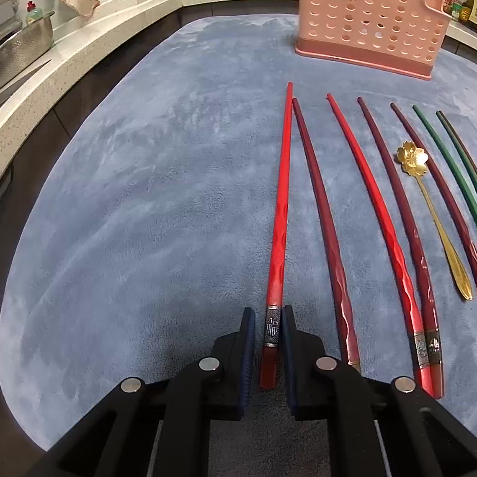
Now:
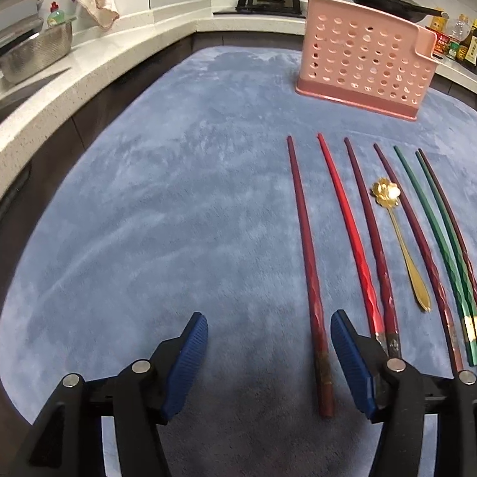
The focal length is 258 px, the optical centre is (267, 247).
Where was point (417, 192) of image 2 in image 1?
[445, 157]
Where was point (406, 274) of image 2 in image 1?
[443, 257]
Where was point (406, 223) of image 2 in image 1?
[437, 194]
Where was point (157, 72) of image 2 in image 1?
[143, 51]
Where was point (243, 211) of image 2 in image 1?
[245, 190]
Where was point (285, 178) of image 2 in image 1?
[293, 146]
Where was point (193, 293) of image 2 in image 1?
[193, 297]
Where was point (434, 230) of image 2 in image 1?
[468, 202]
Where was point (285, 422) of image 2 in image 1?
[310, 443]
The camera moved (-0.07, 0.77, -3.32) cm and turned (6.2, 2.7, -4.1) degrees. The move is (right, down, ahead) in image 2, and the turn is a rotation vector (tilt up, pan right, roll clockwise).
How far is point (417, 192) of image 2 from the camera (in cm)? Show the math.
Match in image 1: (445, 157)
Lens distortion: too large to triangulate
Estimated depth: about 21.5 cm
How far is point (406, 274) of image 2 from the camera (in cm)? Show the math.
Match in image 1: (443, 257)
Lens distortion: too large to triangulate
Estimated depth: about 16.9 cm
